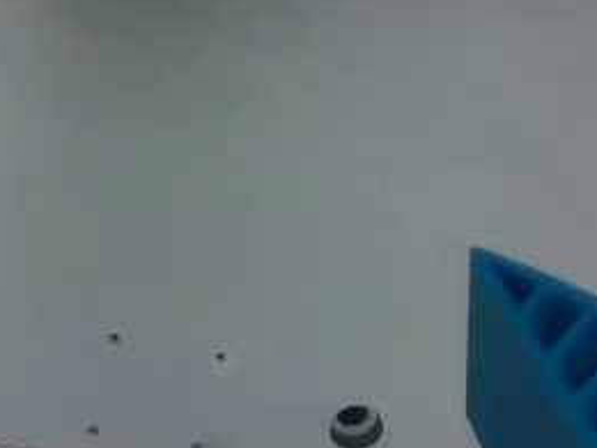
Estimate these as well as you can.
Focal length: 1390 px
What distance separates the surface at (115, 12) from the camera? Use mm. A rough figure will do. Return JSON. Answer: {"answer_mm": 442}
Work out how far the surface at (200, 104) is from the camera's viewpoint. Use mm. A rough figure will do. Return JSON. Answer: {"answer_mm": 460}
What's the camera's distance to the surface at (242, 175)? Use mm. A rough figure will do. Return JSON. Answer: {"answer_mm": 474}
